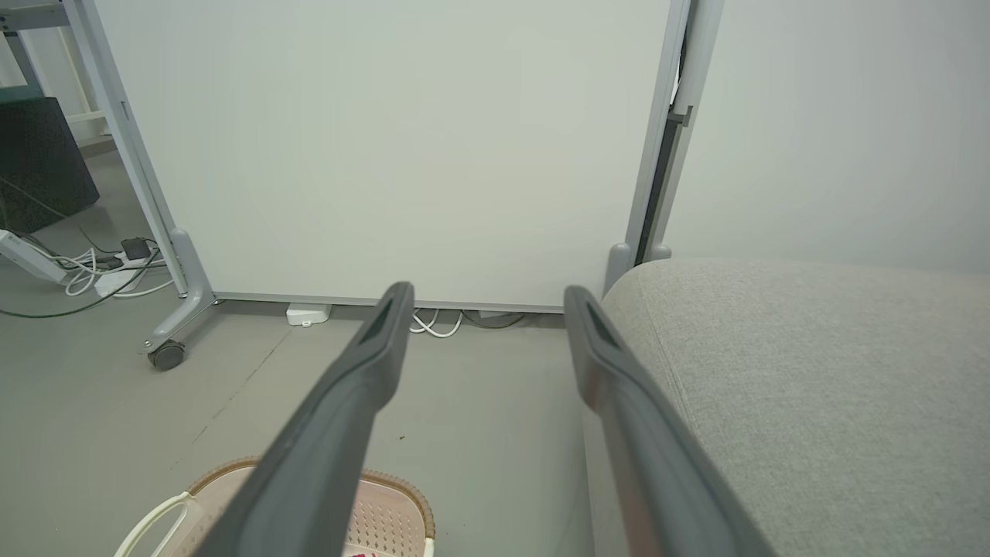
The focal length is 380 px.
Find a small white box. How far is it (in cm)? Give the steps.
Pixel: (304, 314)
Endpoints: (286, 314), (328, 316)
Apparent size = √((328 - 286)² + (316 - 314)²) = 42 px
Physical size ≈ 9.5 cm
Depth = focal length × physical size / apparent size = 380 × 9.5 / 42 = 86.0 cm
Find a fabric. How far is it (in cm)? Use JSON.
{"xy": [816, 362], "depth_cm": 28.7}
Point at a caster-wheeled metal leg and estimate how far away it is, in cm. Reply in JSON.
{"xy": [166, 357], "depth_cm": 75.6}
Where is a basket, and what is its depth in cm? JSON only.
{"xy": [390, 528], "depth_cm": 44.2}
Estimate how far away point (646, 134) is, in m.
0.636
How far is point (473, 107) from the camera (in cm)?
63.3
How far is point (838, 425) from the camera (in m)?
0.239
